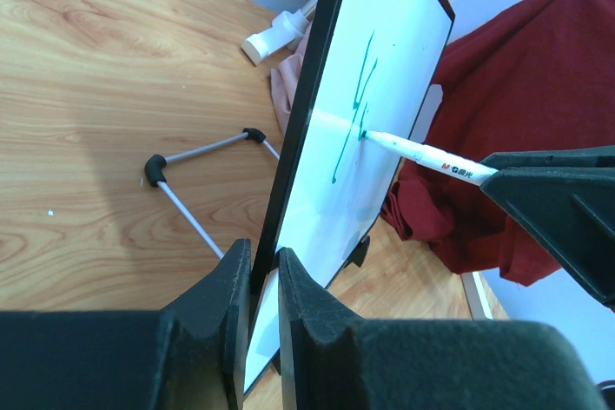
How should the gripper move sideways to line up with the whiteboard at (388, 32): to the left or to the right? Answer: right
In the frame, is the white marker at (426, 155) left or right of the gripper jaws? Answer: right
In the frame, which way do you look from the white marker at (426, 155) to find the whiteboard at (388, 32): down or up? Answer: up
